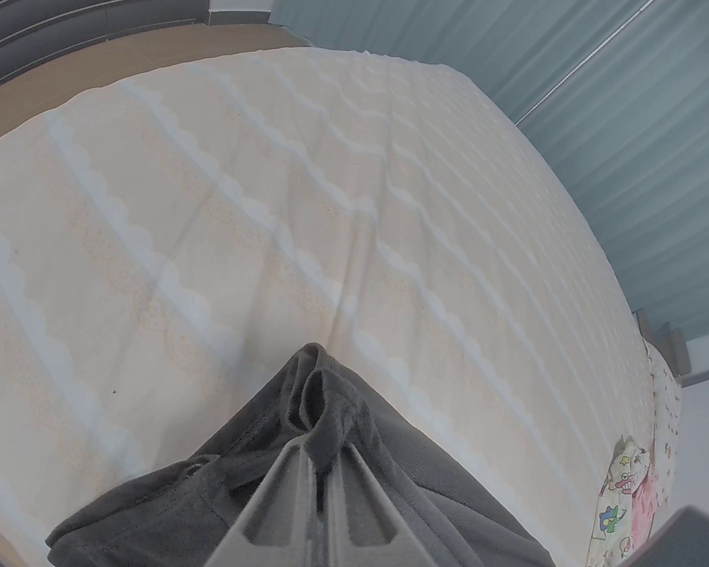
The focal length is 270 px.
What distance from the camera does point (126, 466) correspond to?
78 mm

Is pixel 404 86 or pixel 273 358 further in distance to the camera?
pixel 404 86

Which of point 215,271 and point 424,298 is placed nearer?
point 215,271

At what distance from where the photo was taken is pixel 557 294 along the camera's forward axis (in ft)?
1.26

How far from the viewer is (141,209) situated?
0.437 ft

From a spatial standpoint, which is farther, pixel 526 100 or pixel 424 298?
pixel 526 100

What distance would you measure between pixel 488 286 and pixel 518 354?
79 millimetres

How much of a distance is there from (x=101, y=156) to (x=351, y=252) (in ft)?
0.65

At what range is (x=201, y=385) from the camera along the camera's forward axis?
0.11 meters

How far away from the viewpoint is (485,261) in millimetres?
291

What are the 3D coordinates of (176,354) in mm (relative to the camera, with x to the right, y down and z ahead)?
(-90, 35, 114)

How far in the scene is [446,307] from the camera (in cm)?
22.6

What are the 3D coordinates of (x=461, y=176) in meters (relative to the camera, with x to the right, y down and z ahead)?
(0.151, -0.149, 0.355)

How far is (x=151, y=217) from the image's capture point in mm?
135

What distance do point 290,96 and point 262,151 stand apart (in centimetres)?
10.5

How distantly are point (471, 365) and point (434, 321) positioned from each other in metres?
0.05

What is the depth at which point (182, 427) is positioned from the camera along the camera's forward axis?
101mm

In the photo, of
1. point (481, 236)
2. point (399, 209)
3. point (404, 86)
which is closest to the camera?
point (399, 209)

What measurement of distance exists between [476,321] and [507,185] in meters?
0.35

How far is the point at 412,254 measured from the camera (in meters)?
0.23

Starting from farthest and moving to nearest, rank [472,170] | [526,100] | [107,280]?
[526,100] > [472,170] > [107,280]

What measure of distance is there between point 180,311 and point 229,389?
5.0 cm

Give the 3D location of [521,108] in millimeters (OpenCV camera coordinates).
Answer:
(814, -833, 1053)
